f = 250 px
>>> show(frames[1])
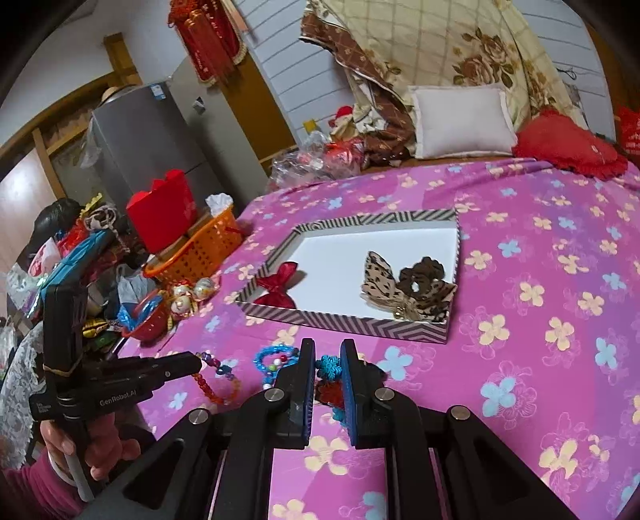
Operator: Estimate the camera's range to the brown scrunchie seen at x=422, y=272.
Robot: I'd say 28.0 cm.
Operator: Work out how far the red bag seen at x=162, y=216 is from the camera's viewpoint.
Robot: 52.3 cm or so.
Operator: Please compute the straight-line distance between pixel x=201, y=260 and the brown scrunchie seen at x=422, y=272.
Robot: My estimate is 55.4 cm.
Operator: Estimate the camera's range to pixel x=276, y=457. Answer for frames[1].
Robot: The depth is 20.7 cm.
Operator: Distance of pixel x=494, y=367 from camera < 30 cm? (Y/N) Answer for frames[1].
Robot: Y
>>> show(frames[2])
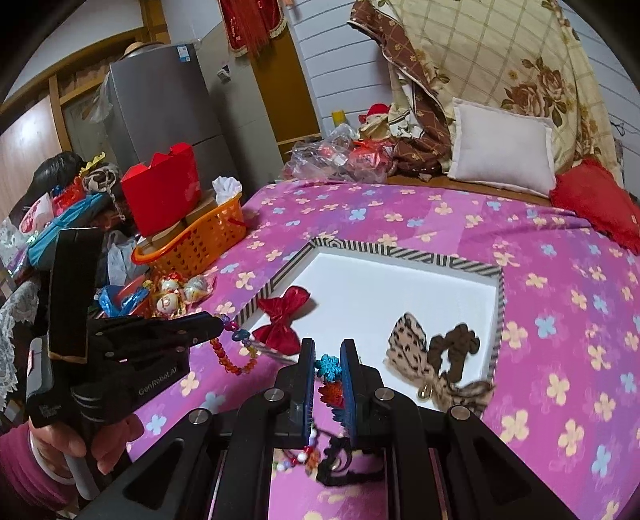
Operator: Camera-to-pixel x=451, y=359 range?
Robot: 22.9 cm or so.
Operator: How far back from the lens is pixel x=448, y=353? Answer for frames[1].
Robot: 22.3 cm from the camera.
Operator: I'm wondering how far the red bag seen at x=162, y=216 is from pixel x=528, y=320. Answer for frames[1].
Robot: roughly 74.6 cm
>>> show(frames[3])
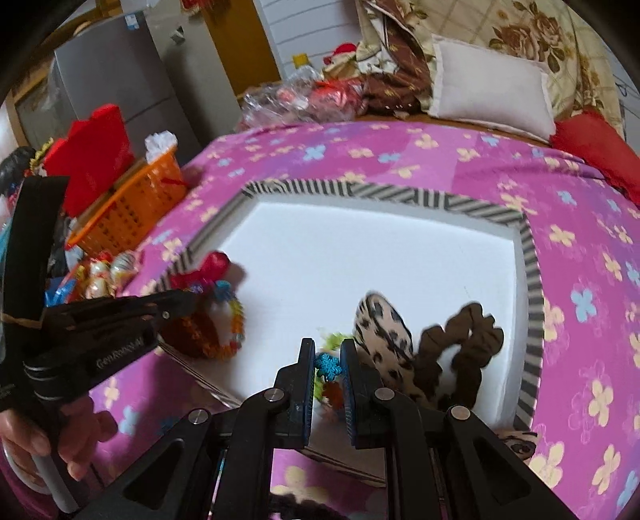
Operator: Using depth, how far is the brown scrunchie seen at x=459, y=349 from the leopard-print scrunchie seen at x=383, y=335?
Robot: approx 4.9 cm
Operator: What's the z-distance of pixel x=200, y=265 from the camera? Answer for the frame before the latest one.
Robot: That's 54.7 cm.
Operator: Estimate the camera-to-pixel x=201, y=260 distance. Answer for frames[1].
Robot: 60.5 cm.
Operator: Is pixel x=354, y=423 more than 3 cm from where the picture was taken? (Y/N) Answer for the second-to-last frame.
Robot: Y
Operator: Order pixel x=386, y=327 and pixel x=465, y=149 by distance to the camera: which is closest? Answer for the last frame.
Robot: pixel x=386, y=327
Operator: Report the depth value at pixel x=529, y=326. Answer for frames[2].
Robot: About 23.5 cm from the camera.
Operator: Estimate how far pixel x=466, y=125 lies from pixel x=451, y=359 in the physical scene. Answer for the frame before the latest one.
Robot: It's about 89.0 cm.
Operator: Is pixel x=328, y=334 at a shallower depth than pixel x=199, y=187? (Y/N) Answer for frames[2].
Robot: Y
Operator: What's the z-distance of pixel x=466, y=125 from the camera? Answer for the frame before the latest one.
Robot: Maybe 65.7 cm.
